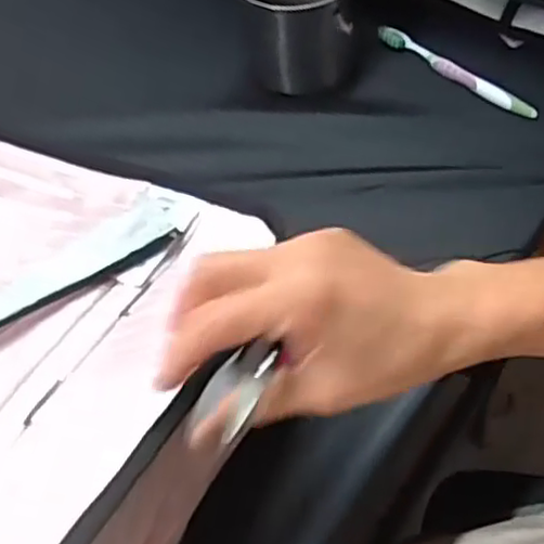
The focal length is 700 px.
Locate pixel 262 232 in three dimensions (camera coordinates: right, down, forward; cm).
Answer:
(-0.3, -2.3, 41.0)

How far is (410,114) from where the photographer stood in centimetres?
60.5

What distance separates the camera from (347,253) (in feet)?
1.009

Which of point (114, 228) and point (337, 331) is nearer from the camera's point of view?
point (337, 331)

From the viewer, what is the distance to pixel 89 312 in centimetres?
40.0

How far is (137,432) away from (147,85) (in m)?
0.587

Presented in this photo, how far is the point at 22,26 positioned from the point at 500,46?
57.3 cm

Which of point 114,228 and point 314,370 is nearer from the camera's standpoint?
point 314,370

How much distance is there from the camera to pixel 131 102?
858 mm

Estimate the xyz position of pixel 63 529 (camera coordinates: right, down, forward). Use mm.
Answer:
(-81, 103, 310)

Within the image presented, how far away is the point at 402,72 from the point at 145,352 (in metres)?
0.419

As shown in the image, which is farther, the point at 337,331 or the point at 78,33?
the point at 78,33

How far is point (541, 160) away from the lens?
551 millimetres

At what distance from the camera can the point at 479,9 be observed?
645mm

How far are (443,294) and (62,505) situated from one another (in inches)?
7.22

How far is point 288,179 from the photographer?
56.9 cm

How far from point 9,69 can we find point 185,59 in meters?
0.261

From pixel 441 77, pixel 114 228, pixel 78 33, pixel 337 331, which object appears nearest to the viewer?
pixel 337 331

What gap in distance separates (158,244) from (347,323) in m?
0.159

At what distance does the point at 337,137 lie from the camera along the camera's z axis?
598 millimetres

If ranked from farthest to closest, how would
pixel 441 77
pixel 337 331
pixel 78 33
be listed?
pixel 78 33 → pixel 441 77 → pixel 337 331

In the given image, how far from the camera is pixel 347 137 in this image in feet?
1.964

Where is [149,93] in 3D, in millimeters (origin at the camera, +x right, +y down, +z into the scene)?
(-134, -204, 841)
